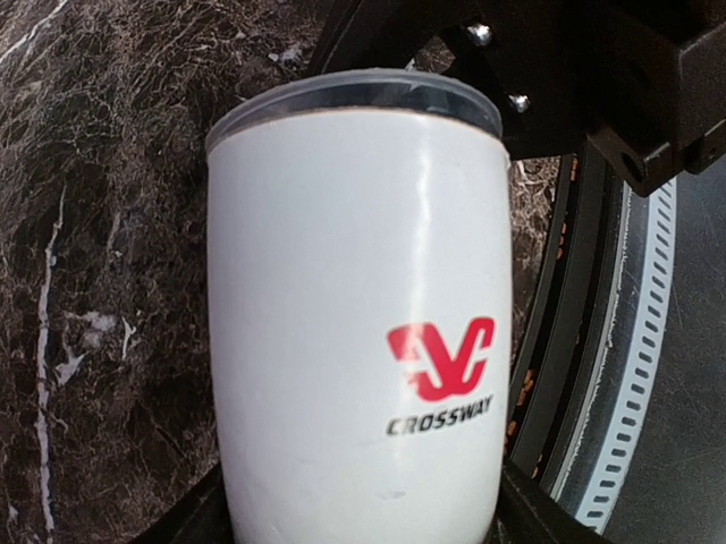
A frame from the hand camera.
Which is nearer to the camera, would you say: the point at <543, 381> or the point at <473, 190>?
The point at <473, 190> is the nearer one.
Work out how far the point at <478, 477> is from the camera's viewpoint.
Around 58 mm.
Please report the distance between the lens and the point at <81, 304>.
Around 146 mm.
